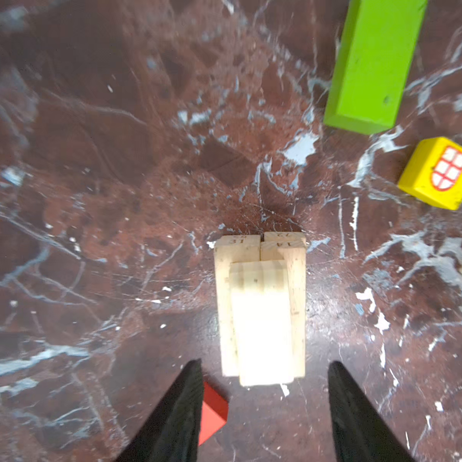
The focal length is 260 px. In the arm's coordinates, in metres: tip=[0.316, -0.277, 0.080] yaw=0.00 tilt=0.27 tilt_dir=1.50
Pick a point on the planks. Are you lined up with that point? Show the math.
Planks: at (262, 308)
Spot straight below the gripper: (264, 319)
Offset right in the picture ≈ -0.001 m
Offset up in the picture ≈ 0.006 m
Picture right, in the arm's axes = (cos(yaw), sin(yaw)) = (cos(0.00), sin(0.00)) = (1.000, 0.000)
Picture up, in the arm's axes = (-sin(yaw), cos(yaw)) = (0.000, 1.000)
Move = offset right * picture right + offset up * picture up = -0.001 * (1.000, 0.000) + 0.006 * (0.000, 1.000) = (-0.001, 0.006) m
Target = tip + move = (0.316, -0.277) + (-0.001, 0.006) = (0.315, -0.271) m
Distance to move = sqrt((-0.001)^2 + 0.006^2) = 0.006 m
Lined up (within 0.02 m)? 0.006 < 0.02, so yes
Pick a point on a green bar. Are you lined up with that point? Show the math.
Green bar: at (372, 67)
Spot straight below the gripper: (264, 319)
Offset right in the picture ≈ 0.051 m
Offset up in the picture ≈ 0.114 m
Picture right, in the arm's axes = (cos(yaw), sin(yaw)) = (cos(0.00), sin(0.00)) = (1.000, 0.000)
Picture up, in the arm's axes = (-sin(yaw), cos(yaw)) = (0.000, 1.000)
Move = offset right * picture right + offset up * picture up = 0.051 * (1.000, 0.000) + 0.114 * (0.000, 1.000) = (0.051, 0.114) m
Target = tip + move = (0.316, -0.277) + (0.051, 0.114) = (0.367, -0.163) m
Distance to move = sqrt(0.051^2 + 0.114^2) = 0.125 m
Lined up (within 0.02 m)? 0.125 >= 0.02, so no
